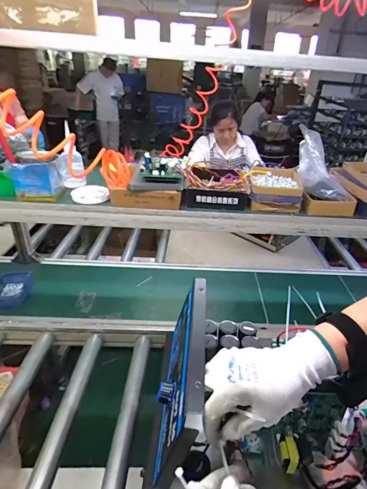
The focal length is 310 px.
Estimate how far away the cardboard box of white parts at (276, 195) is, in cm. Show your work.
Opposite edges: (250, 189), (303, 189)
Real size ≈ 15.9 cm
Size in the image = 303 - 250 = 53 px
Depth = focal length × real size / size in the image = 310 × 15.9 / 53 = 93.0 cm
